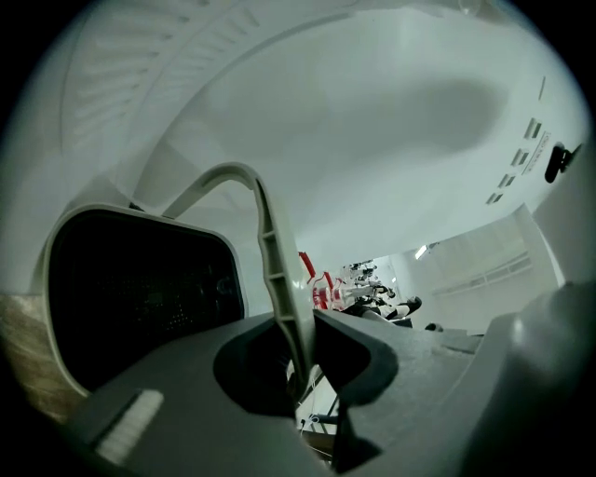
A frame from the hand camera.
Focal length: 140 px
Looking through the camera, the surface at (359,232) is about 21.0in away.
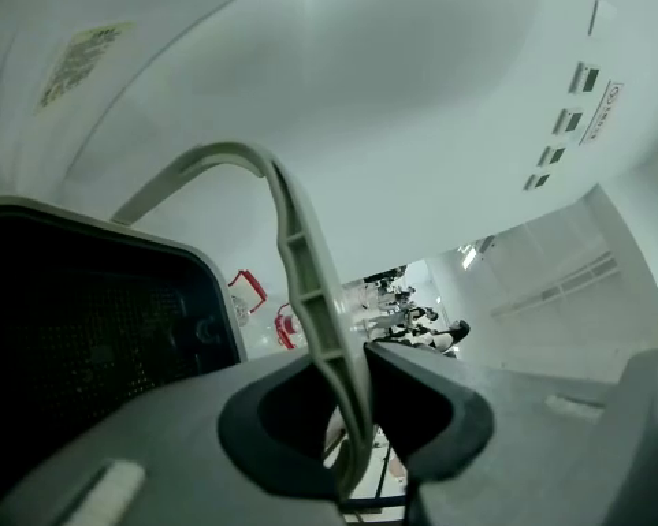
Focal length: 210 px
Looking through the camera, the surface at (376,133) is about 12.4in away.
